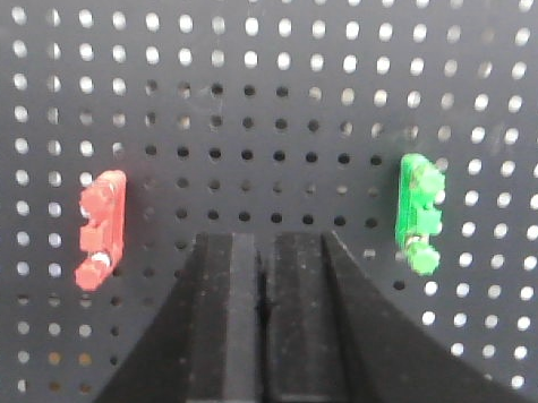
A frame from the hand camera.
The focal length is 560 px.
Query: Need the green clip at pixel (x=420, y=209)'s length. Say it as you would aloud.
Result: six centimetres
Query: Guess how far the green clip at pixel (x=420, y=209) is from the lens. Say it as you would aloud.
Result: twenty-six centimetres
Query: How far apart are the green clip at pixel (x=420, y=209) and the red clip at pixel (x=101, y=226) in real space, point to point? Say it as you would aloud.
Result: fifteen centimetres
